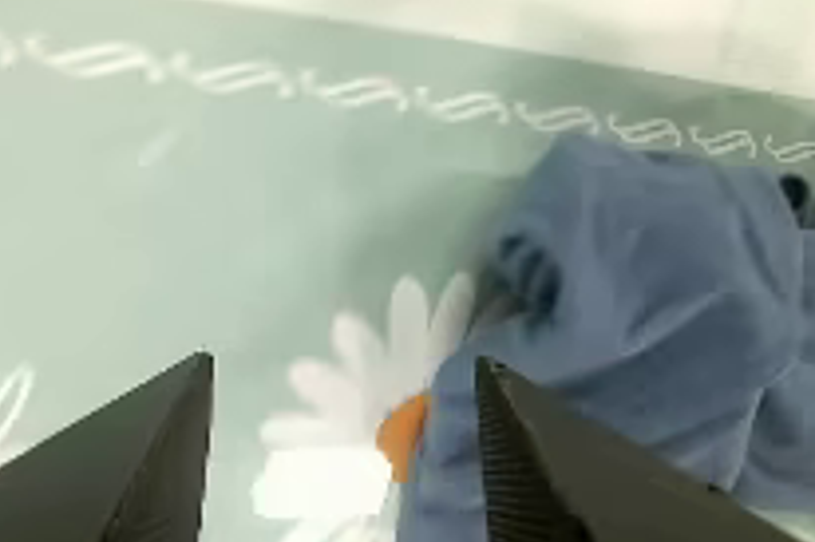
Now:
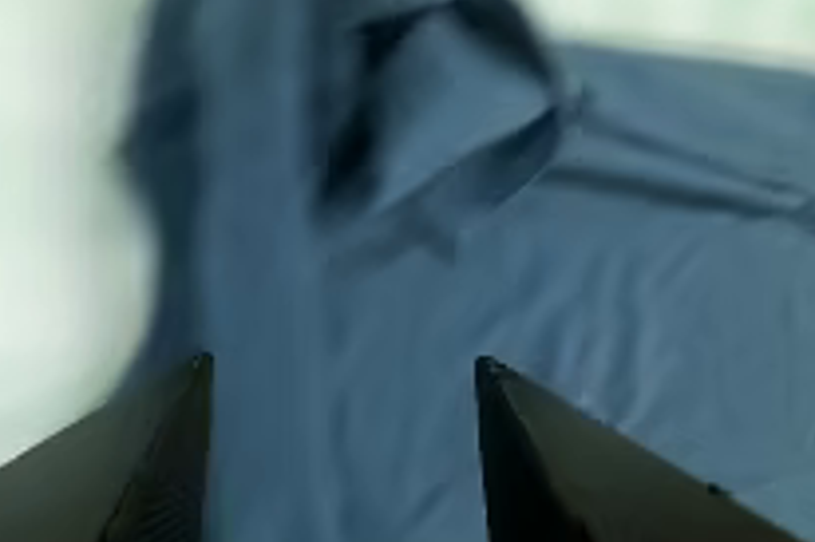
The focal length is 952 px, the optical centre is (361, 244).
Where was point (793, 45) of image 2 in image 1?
out of view
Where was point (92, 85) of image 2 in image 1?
out of view
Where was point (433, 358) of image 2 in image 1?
out of view
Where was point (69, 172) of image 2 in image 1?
out of view
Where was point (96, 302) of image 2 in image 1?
out of view
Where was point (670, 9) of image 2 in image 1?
out of view
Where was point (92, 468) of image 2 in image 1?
on the gripper
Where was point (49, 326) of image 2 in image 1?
out of view
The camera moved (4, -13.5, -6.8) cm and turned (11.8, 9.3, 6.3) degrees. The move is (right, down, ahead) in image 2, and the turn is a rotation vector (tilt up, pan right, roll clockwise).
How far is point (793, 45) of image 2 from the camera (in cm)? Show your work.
Match in image 1: out of view, so can't triangulate
Depth by eye: about 50.3 cm
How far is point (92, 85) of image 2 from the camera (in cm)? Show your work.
Match in image 1: out of view, so can't triangulate
Depth by eye: about 29.7 cm
